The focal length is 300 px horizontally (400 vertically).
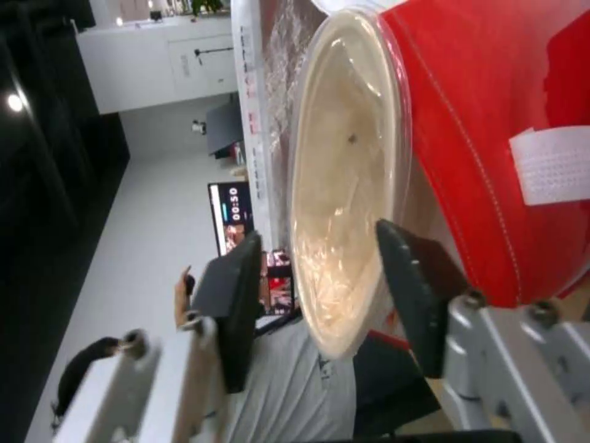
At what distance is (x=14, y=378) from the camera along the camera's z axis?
244.2 cm

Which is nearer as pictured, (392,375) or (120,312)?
(392,375)

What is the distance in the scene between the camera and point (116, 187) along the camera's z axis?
4108 millimetres

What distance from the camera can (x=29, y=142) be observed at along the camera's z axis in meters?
3.077

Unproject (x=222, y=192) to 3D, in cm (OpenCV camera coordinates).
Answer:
(-28.8, -9.4, 119.4)

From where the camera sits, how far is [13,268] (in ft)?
10.028

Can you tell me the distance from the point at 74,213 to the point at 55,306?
97.4 cm

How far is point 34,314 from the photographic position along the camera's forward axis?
9.166ft

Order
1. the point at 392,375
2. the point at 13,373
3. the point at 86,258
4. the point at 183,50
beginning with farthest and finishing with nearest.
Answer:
the point at 183,50, the point at 86,258, the point at 13,373, the point at 392,375

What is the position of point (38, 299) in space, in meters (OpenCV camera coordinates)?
(-2.514, 0.558, 2.887)

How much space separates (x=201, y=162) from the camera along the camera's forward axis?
450.3 centimetres

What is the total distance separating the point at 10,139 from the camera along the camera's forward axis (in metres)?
2.978

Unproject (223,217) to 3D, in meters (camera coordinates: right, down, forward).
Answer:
(-0.293, -0.021, 1.235)

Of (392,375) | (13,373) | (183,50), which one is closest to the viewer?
(392,375)

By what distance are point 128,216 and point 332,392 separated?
12.273 feet

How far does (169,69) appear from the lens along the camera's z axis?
402.9 cm

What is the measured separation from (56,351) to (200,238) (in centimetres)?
154.0

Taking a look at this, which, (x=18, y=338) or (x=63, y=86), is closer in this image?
(x=18, y=338)

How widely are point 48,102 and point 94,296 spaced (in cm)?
187.8

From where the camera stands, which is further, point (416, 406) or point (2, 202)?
point (2, 202)

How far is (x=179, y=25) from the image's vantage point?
3847 mm

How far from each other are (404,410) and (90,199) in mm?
4275

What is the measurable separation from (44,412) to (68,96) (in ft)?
9.642
